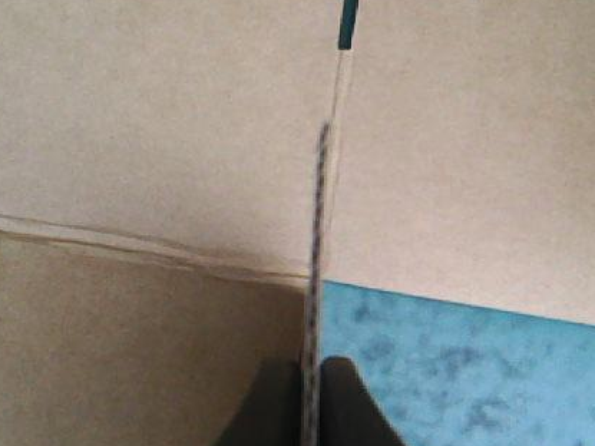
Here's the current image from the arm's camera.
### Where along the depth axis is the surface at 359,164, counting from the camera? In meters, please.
0.186m

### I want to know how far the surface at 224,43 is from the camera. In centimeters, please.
18.3cm

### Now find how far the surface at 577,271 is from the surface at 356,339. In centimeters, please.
6.4cm

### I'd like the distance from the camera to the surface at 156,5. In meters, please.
0.181m

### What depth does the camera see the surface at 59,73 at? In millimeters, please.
175mm

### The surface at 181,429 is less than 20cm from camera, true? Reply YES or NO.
YES

